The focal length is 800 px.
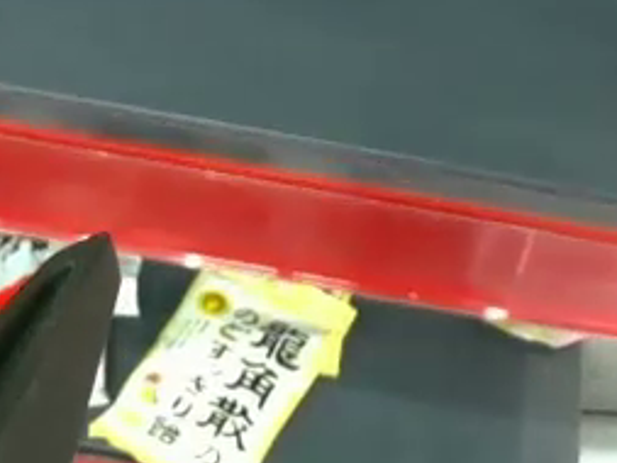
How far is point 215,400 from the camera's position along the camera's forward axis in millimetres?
611

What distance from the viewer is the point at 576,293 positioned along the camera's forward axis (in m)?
0.252

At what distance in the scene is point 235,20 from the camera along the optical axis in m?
0.276

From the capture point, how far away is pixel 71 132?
0.254 m

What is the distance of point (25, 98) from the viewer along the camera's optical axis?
0.831 ft

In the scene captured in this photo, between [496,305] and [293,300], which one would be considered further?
[293,300]

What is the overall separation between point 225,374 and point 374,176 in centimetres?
40.9

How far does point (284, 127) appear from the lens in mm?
249

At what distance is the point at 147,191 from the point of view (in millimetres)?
257

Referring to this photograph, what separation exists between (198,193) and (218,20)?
0.063 m

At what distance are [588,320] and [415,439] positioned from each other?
389mm

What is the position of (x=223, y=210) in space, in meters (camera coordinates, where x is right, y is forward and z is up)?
(-0.027, 0.256, 0.006)

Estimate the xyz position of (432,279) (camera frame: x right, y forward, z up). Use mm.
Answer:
(40, 257, -16)

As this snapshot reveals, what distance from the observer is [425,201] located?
0.244m

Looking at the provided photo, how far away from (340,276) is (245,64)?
0.246 ft

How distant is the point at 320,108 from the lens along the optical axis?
254 mm

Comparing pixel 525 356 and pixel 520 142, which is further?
pixel 525 356

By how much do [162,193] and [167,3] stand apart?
6.9cm

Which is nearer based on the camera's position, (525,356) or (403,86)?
(403,86)

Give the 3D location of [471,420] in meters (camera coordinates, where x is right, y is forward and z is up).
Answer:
(0.132, 0.631, -0.154)

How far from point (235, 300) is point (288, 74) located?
0.415 metres
